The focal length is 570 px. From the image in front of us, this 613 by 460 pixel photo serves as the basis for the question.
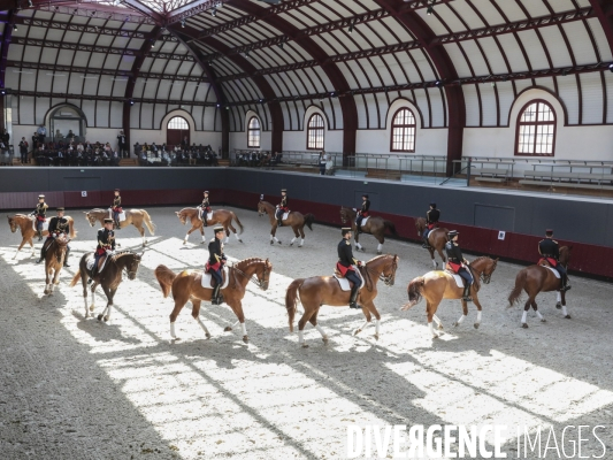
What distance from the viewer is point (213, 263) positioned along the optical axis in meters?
10.5

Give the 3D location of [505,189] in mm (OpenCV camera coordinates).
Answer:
(7328, -1505, 20943)

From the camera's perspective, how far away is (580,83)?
22.6 meters

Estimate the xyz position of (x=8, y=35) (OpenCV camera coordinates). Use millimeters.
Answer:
(-17070, -11171, 32313)

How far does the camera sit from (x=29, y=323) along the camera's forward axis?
1158 centimetres

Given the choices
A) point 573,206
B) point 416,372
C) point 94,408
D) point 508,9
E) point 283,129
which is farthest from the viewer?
point 283,129

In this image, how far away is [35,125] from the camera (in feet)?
124

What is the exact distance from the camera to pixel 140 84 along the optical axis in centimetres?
4030

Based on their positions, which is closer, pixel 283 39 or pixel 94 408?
pixel 94 408

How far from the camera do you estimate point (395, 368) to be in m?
9.65

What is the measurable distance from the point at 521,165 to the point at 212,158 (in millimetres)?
20765

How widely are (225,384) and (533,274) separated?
23.6 ft

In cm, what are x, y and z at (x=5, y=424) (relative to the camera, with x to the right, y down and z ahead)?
(-391, 253, 732)

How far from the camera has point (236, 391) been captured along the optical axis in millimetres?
8600

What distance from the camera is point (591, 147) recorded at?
22.5 m

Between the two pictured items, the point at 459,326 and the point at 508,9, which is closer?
the point at 459,326

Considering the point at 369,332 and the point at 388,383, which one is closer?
the point at 388,383

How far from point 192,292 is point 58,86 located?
32.5 m

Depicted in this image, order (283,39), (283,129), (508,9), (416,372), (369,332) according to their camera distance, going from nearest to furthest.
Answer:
1. (416,372)
2. (369,332)
3. (508,9)
4. (283,39)
5. (283,129)

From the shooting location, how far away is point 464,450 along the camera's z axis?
699 centimetres

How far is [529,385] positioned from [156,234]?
59.3ft

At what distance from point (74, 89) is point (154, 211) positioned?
40.7ft

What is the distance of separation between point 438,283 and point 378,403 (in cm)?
360
